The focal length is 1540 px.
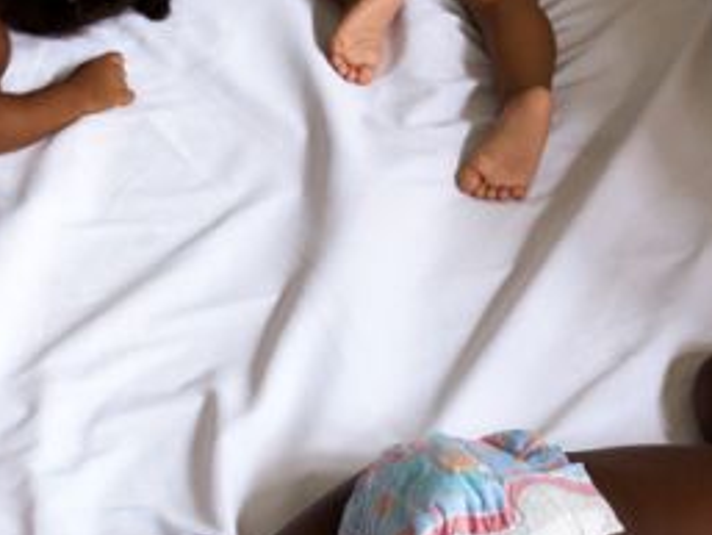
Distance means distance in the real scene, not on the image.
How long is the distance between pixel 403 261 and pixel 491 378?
0.51 ft

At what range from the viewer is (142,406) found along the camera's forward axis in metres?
1.33

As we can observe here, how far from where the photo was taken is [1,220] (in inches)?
56.4

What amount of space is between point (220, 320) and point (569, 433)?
1.07 feet

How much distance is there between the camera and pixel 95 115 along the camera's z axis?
155 centimetres

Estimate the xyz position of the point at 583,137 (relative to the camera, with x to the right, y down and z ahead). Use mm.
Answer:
(231, -132, 1611)

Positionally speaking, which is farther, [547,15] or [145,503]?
[547,15]

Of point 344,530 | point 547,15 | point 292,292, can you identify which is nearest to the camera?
point 344,530

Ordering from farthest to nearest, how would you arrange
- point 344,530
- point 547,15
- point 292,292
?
1. point 547,15
2. point 292,292
3. point 344,530

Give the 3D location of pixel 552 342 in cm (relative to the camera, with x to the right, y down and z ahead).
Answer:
(18, 7, 141)

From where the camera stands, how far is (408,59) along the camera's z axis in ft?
5.45

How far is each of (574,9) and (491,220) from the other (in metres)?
0.35

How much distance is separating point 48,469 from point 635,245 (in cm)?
60

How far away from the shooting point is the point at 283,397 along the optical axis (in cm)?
134

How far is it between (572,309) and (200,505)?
398 mm

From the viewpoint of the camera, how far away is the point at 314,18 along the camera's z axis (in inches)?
66.8

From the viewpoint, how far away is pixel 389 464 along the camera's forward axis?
1.20 m

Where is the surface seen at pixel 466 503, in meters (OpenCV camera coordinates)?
(0.08, 0.17, 1.15)

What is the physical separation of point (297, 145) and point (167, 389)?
332mm

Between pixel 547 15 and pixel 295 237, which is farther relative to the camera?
pixel 547 15

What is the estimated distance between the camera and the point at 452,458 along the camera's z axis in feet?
3.88

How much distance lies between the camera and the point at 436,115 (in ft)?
5.28

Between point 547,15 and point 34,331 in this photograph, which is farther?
point 547,15
